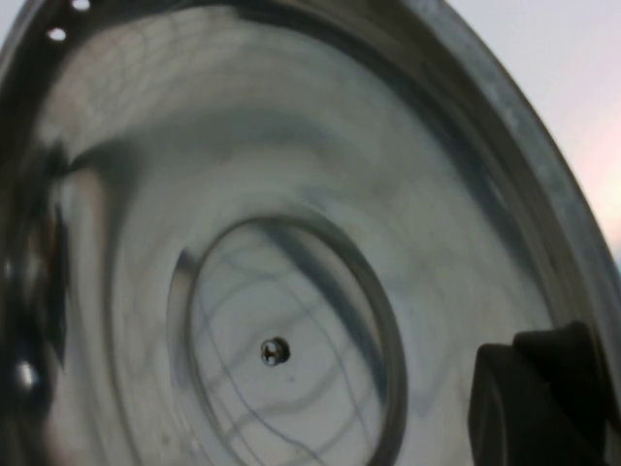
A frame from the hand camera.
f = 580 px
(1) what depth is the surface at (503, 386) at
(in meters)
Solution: 0.093 meters
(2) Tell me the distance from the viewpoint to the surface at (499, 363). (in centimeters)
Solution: 10.1 centimeters
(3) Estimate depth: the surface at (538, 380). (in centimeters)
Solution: 9.5 centimeters
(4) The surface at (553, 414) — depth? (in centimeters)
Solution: 8.5 centimeters
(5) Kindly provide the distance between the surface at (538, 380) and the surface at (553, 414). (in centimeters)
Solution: 1.1 centimeters
